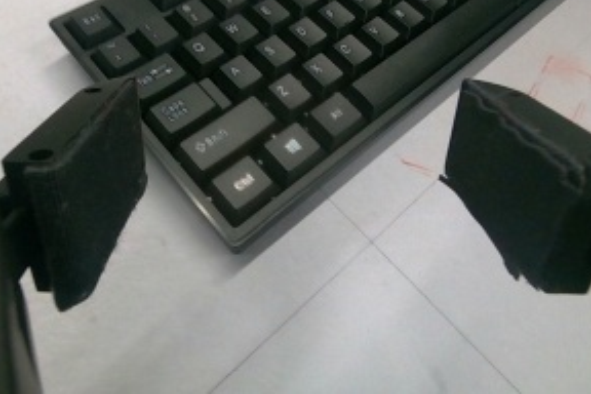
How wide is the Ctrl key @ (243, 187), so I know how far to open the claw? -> ~0.020 m
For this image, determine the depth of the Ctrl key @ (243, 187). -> ~0.156 m
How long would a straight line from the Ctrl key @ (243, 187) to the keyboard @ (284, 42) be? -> ~0.071 m
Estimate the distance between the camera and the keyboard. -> ~0.192 m
